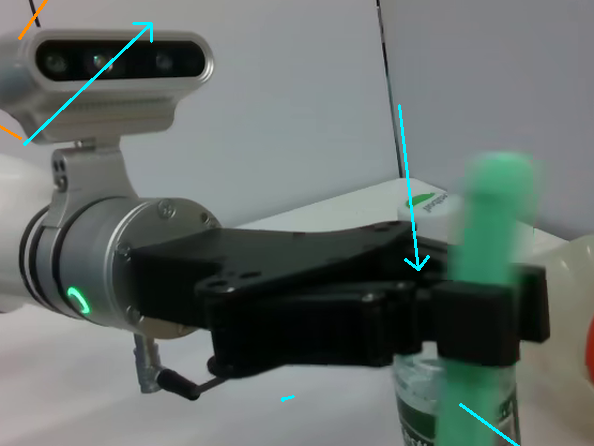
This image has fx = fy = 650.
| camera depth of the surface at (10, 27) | 69.1 cm |
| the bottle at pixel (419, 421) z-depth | 31.7 cm |
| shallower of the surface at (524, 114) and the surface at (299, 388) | the surface at (299, 388) |
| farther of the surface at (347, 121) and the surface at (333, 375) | the surface at (347, 121) |
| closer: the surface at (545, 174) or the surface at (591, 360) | the surface at (591, 360) |
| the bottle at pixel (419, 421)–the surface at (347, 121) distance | 59.4 cm |
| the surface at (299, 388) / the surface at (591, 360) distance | 20.4 cm |
